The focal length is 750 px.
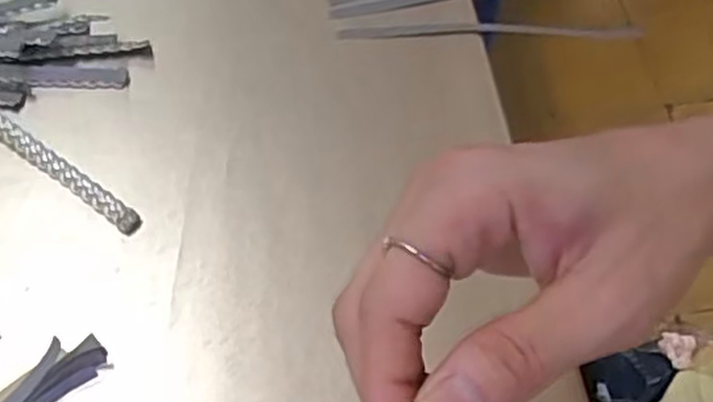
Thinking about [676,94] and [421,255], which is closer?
[421,255]

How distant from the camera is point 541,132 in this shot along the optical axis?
140.1 centimetres

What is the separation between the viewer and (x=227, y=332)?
376mm

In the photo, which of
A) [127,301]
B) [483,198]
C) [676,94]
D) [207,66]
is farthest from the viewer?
[676,94]

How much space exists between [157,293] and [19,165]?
0.123m

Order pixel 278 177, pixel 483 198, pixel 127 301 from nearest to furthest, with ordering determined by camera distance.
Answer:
pixel 483 198 < pixel 127 301 < pixel 278 177

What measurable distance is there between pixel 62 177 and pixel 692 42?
4.411 ft

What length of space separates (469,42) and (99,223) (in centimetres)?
25.0

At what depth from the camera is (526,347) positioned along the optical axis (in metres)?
0.186

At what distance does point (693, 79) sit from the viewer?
1.442m

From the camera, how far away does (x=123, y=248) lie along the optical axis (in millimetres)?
402

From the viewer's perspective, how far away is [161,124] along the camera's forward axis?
0.446m

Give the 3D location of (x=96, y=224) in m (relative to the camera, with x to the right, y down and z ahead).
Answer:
(-0.146, 0.013, 0.407)

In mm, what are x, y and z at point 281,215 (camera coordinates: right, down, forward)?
(-43, 9, 415)

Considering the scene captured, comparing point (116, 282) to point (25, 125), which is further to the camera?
point (25, 125)

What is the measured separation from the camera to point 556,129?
1411 mm

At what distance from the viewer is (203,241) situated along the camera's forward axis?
404mm

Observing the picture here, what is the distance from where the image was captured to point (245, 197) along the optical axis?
42.1cm

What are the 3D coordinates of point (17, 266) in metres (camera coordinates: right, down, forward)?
(-0.186, 0.036, 0.390)

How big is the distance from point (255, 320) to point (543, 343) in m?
0.217

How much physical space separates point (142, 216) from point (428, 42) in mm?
209

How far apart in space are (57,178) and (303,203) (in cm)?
14.5

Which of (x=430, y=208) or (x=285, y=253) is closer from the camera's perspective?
(x=430, y=208)
